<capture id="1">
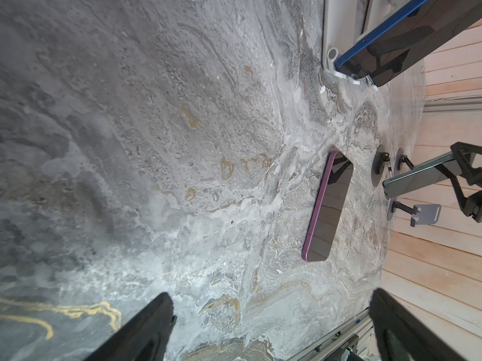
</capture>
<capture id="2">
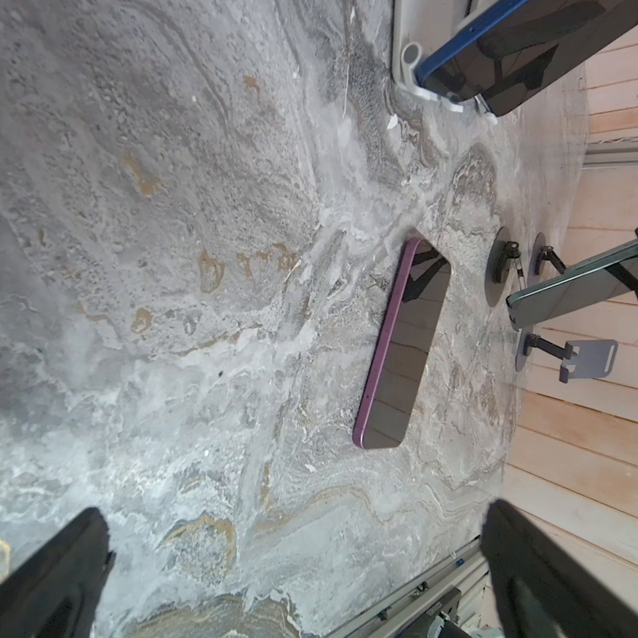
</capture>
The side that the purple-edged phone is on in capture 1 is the right.
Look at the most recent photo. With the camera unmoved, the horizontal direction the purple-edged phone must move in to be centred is left.
